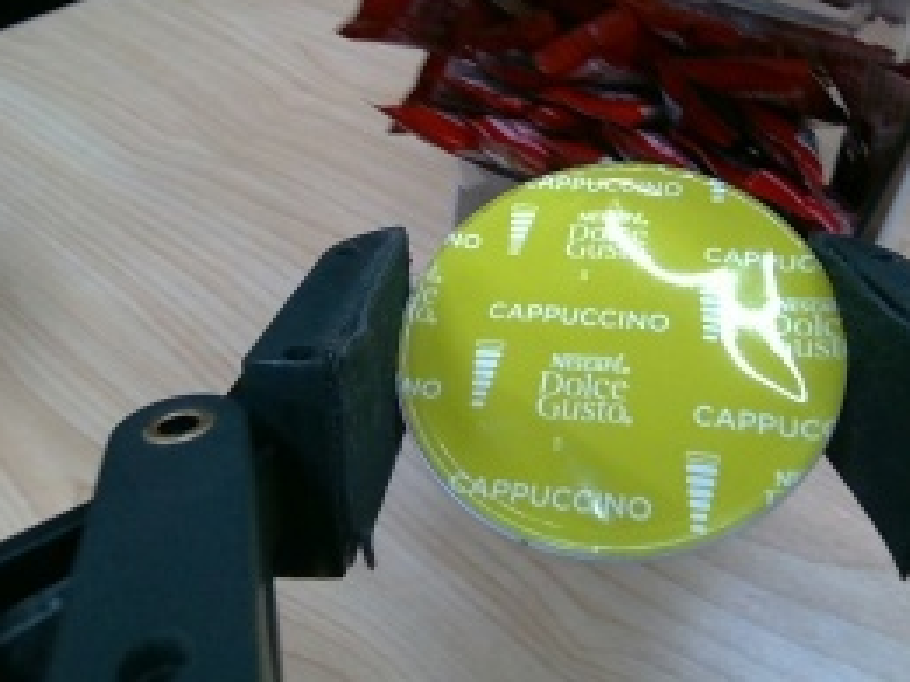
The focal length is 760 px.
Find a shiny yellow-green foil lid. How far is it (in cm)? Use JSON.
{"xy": [621, 358], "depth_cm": 9.1}
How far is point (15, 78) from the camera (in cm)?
39.9
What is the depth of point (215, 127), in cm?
36.5
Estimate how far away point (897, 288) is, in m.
0.088
